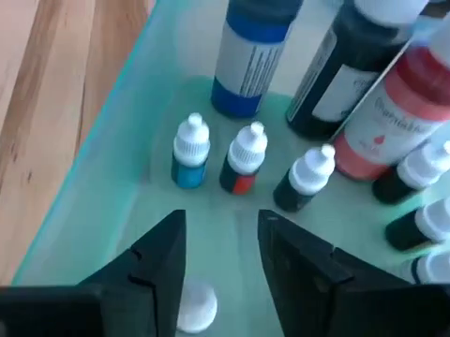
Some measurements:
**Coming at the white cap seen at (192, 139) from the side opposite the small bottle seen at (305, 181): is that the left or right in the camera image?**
left

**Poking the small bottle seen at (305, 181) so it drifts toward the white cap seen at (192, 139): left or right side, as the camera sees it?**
right

